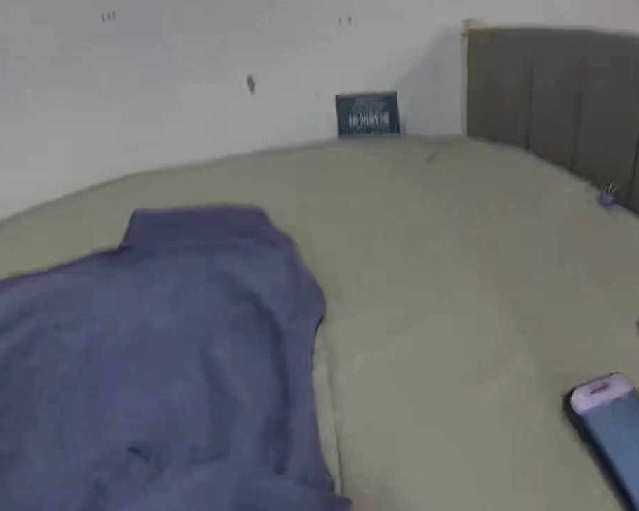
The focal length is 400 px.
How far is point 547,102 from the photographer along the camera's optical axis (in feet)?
2.299

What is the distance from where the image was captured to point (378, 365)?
12.21 inches

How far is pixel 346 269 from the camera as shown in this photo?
44.1cm

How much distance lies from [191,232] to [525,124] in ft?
2.357

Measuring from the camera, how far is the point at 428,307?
14.63 inches

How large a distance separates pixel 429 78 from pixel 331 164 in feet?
1.701

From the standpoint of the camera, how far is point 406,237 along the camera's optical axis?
19.72 inches

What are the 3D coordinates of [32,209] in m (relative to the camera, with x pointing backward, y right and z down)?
(-0.970, -0.815, -0.184)

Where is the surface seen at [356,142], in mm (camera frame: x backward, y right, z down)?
(-1035, 98, -299)

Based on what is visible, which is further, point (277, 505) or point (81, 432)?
point (81, 432)

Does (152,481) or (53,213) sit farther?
(53,213)

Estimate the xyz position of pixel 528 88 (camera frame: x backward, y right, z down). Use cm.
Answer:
(-76.1, 44.5, -38.1)

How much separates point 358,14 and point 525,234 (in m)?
0.845

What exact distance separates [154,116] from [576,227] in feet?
3.355

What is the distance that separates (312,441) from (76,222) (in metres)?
0.743

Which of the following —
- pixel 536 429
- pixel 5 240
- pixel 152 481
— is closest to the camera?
pixel 152 481

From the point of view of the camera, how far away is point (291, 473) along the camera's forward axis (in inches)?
8.68

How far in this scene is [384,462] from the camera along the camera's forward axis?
232 millimetres

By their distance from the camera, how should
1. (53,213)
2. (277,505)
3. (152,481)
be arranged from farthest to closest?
(53,213)
(152,481)
(277,505)

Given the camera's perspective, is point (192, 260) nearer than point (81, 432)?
No

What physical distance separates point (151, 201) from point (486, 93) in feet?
2.756

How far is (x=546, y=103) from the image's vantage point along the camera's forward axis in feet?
2.304

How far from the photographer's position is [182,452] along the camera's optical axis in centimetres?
23.7
